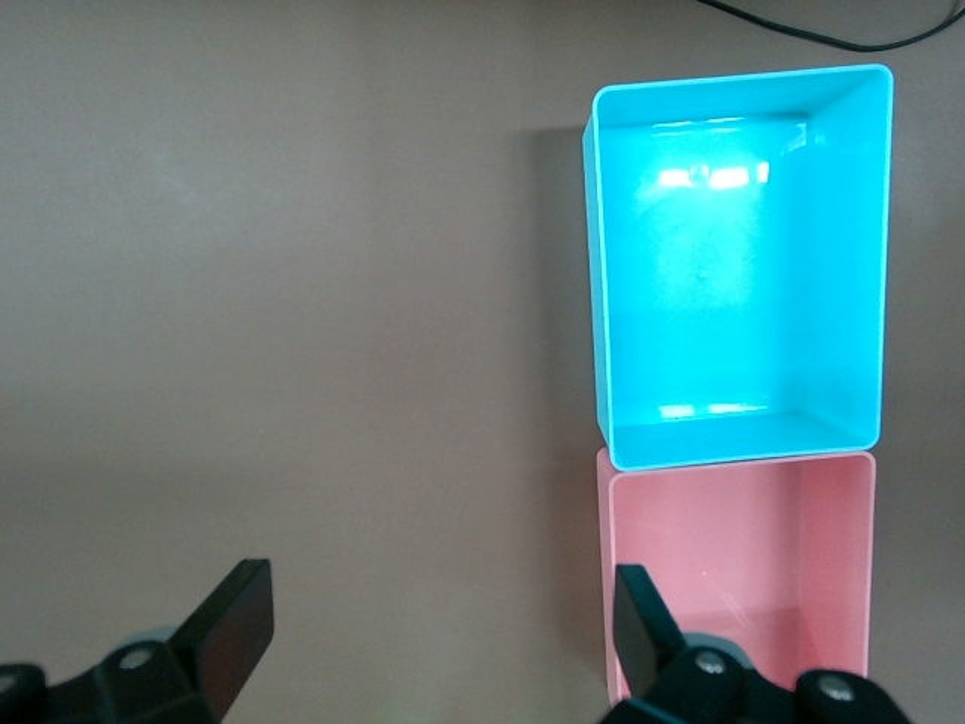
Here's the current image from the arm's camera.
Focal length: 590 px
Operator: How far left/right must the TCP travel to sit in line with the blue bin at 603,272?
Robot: Right: 112 mm
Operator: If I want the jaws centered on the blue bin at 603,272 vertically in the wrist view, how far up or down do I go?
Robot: Up: 98 mm
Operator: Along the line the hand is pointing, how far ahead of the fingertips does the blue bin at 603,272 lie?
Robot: 333 mm
